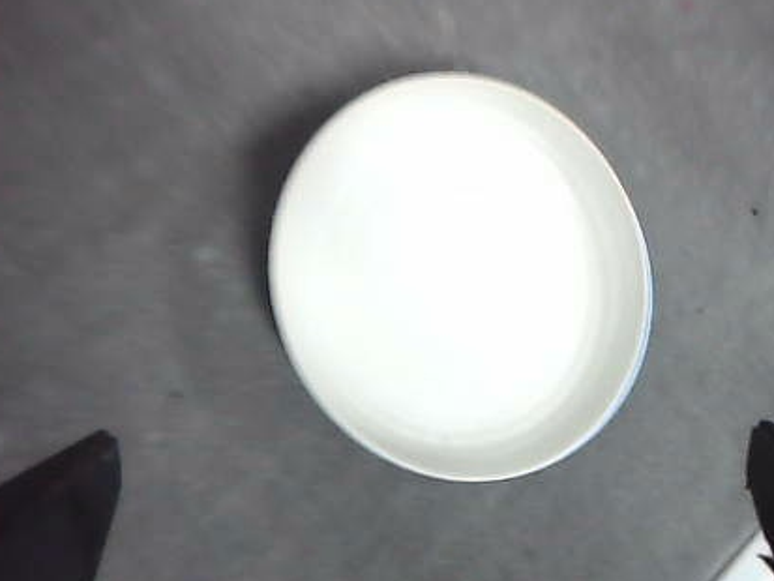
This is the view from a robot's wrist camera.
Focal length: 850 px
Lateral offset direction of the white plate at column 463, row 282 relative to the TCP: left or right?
right
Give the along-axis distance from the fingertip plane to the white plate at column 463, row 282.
roughly 0.304m
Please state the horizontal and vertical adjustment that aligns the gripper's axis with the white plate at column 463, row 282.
0.012m right; 0.102m down
